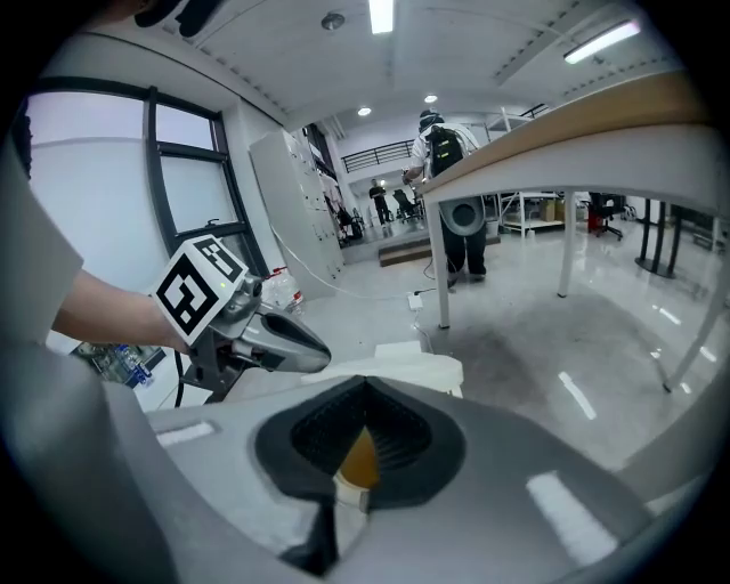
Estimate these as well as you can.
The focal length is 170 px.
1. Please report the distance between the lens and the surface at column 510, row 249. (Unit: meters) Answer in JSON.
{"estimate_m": 1.760}
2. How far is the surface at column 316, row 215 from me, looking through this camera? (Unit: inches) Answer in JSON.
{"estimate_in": 70.8}
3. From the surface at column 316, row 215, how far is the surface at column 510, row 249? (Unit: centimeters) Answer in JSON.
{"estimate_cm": 239.6}
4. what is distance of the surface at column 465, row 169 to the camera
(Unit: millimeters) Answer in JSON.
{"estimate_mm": 275}
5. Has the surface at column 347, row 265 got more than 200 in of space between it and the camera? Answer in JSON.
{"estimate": false}
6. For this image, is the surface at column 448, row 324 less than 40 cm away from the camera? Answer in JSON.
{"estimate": false}
